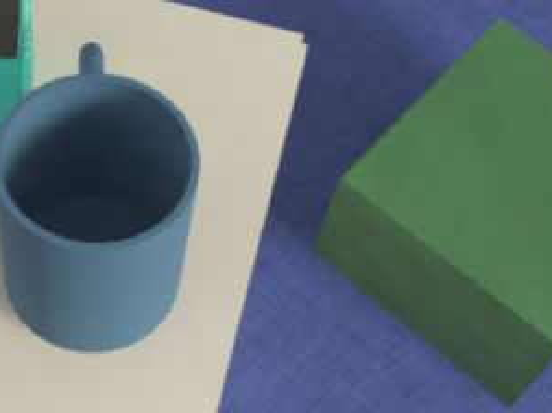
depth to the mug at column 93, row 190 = 54.6 centimetres
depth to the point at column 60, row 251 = 43.9 centimetres
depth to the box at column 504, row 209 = 76.5 centimetres
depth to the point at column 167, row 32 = 60.4 centimetres
